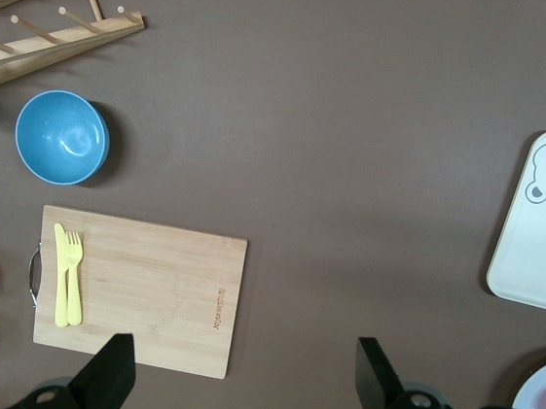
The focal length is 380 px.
The surface at x=15, y=208 has a depth from the camera of 24.0 in.
From the viewpoint of this photo, the surface at x=121, y=2 is 22.5 in away.
Of the two, the surface at x=43, y=293 and the surface at x=93, y=403, the one nearest the camera is the surface at x=93, y=403.
The surface at x=198, y=232 has a depth from the camera of 23.2 in.
In camera coordinates, the surface at x=142, y=280 has a depth of 23.7 in.
The camera sees the surface at x=261, y=358 at a depth of 24.4 in.
Taking depth into account, the surface at x=261, y=358 and the surface at x=142, y=280 are 9.2 in apart.
